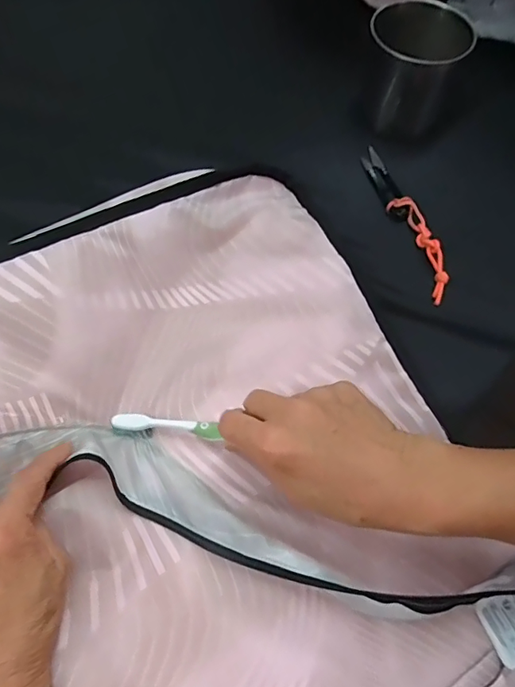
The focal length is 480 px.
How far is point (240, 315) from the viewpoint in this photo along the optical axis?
0.393 meters

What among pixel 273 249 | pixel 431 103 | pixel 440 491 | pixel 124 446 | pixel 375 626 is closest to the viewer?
pixel 440 491

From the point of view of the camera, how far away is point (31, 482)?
0.997 feet

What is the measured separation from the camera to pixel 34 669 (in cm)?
26.4

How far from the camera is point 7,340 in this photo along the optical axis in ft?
1.166

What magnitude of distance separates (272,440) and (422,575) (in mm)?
153

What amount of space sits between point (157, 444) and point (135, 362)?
0.227ft

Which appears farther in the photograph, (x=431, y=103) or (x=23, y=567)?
(x=431, y=103)

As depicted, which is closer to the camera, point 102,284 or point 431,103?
point 102,284

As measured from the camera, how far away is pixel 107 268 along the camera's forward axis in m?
0.384

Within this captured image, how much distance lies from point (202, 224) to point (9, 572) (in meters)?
0.283

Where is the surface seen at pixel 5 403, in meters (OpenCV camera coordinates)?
(-0.182, 0.043, 0.343)

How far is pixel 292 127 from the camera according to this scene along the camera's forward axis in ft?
2.165

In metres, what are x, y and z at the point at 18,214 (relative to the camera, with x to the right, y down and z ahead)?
(-0.261, -0.141, 0.525)

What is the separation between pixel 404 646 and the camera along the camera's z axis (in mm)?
302

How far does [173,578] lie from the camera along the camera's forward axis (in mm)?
322

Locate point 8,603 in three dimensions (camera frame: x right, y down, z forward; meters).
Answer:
(-0.139, 0.144, 0.264)

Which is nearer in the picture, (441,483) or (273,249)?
(441,483)

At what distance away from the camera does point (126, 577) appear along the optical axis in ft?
1.064

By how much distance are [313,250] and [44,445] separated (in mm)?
260

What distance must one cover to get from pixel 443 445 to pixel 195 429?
16.7cm

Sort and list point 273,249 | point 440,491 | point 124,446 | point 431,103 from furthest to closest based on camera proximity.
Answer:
point 431,103 → point 273,249 → point 124,446 → point 440,491
